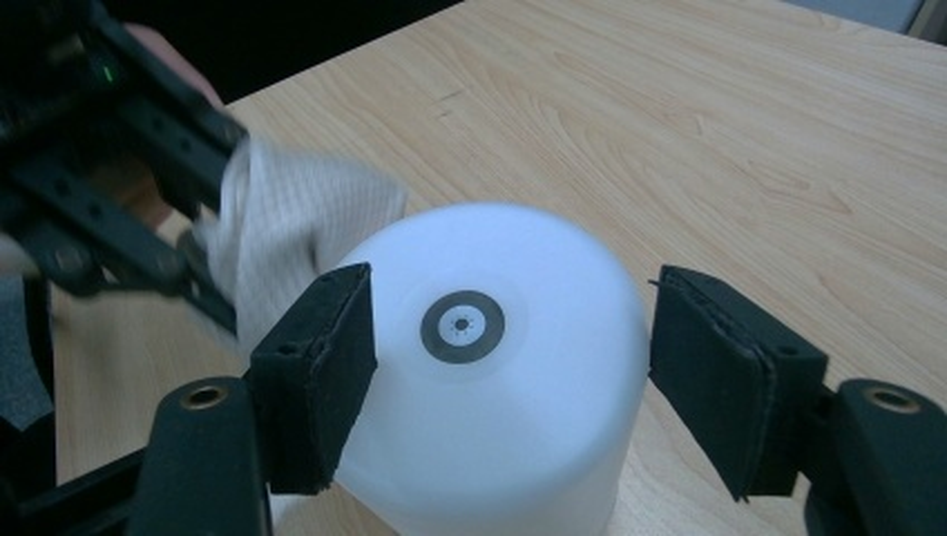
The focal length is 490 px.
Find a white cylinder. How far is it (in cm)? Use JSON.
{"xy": [492, 436], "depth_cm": 9.5}
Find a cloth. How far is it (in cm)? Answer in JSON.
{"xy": [307, 204], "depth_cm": 15.0}
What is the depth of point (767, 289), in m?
0.24
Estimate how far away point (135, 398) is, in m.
0.26
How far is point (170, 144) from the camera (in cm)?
15.0
